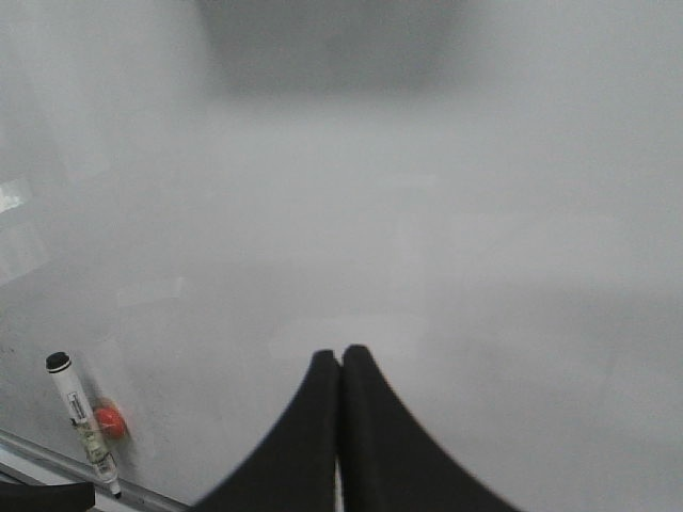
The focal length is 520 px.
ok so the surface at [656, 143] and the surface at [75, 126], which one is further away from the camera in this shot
the surface at [75, 126]
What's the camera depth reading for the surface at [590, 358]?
19.8 centimeters
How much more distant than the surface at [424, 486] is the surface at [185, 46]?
16.2 centimeters
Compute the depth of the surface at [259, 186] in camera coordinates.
24.0 centimeters
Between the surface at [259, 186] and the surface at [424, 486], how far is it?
19.0 centimeters
